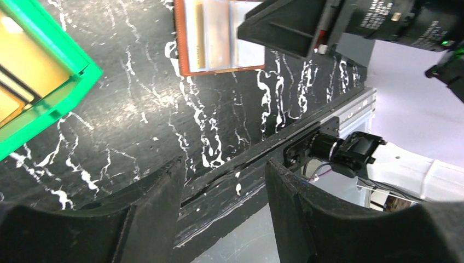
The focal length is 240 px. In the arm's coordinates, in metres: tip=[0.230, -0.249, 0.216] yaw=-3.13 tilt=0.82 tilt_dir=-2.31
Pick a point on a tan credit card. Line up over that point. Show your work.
Tan credit card: pixel (219, 59)
Spot straight below the gripper: (132, 108)
Offset right in the picture: about 0.127 m
Offset up in the picture: about 0.059 m
Picture right, in the arm's axes = (cos(yaw), sin(yaw)) = (cos(-3.13), sin(-3.13)) = (-1.000, -0.012)
Picture up, in the arm's axes = (-sin(yaw), cos(yaw)) = (0.012, -1.000)
Move = offset right * picture right + offset up * picture up = 0.127 * (-1.000, -0.012) + 0.059 * (0.012, -1.000) = (-0.126, -0.061) m
Target = tip + move = (0.230, -0.249) + (-0.126, -0.061) = (0.104, -0.310) m
Distance to move = sqrt((-0.126)^2 + (-0.061)^2) = 0.140 m
Lined up to begin with (within 0.02 m)? 0.140 >= 0.02, so no
